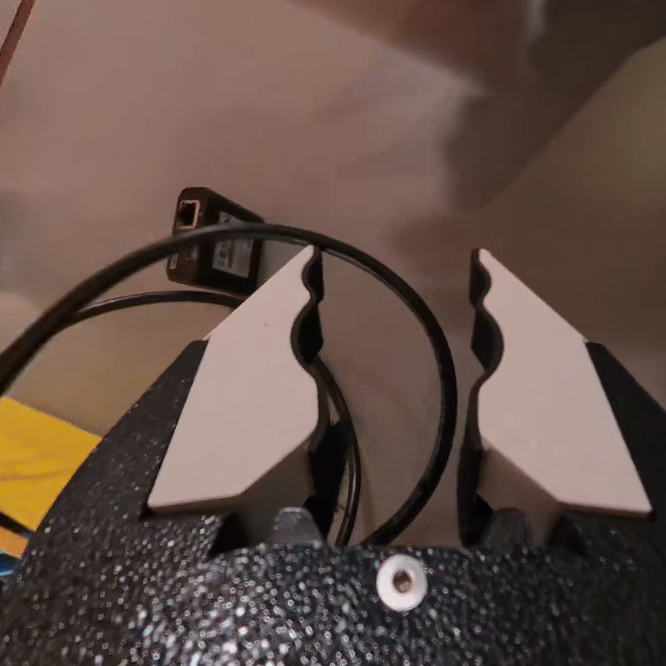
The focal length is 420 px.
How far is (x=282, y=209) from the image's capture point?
0.27 m

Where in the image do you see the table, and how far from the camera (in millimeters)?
(202,23), 311 millimeters

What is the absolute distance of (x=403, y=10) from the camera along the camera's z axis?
0.24m

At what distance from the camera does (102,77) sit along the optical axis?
1.153ft

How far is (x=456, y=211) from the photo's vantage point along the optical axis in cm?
21.9

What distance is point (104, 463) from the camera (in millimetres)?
76

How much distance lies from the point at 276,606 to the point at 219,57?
1.143ft

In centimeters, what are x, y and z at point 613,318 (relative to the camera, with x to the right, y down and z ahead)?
(13.6, -0.7, 18.2)

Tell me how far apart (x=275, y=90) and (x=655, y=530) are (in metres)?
0.31

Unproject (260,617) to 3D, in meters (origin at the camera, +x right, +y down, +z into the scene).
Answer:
(-0.007, 0.031, 0.052)

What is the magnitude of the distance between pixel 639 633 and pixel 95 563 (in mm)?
67

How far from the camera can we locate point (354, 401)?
0.24m

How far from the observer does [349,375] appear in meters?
0.24

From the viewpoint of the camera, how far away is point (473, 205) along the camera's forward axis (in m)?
0.21
